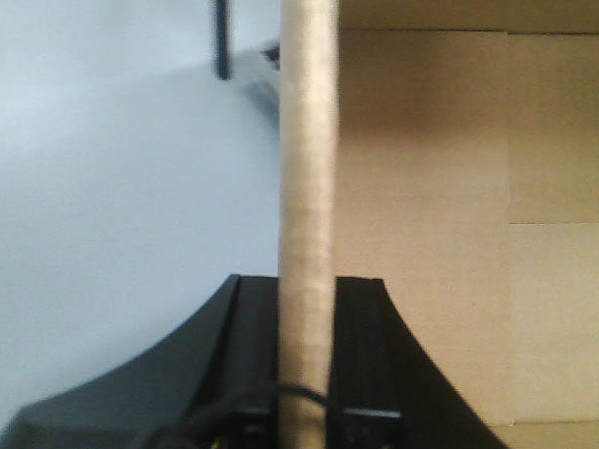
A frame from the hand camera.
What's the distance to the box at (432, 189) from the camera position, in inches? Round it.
12 inches
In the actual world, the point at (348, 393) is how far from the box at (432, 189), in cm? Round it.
24 centimeters
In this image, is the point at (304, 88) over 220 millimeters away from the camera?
No
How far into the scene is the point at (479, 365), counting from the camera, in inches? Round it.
12 inches
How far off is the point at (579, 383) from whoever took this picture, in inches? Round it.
13 inches
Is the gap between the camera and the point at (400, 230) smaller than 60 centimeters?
Yes
